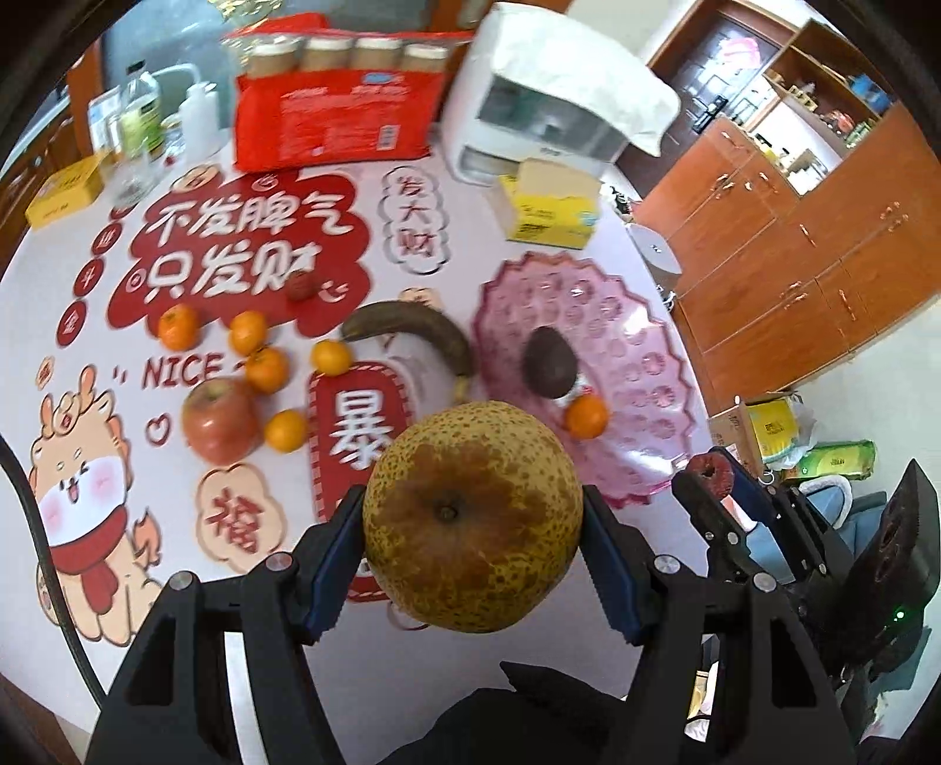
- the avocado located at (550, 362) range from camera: 33 cm.
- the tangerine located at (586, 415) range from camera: 34 cm.
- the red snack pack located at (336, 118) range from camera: 34 cm.
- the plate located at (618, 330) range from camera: 41 cm.
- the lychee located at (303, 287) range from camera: 31 cm.
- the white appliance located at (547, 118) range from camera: 38 cm.
